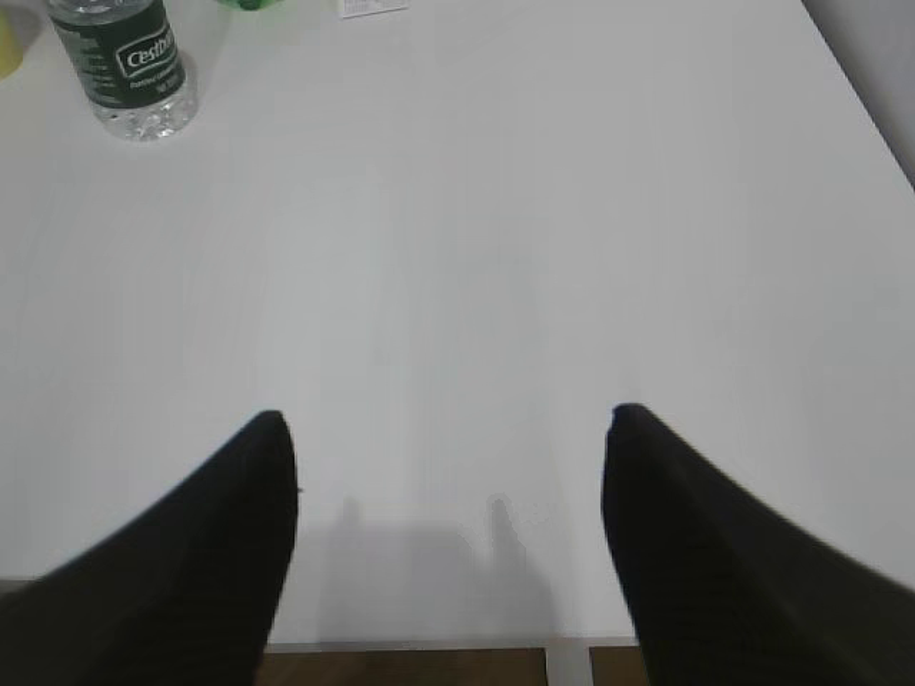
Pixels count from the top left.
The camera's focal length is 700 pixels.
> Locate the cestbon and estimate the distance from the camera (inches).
x=122, y=69, 15 in
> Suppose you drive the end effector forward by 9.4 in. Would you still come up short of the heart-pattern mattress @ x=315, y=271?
No heart-pattern mattress in view
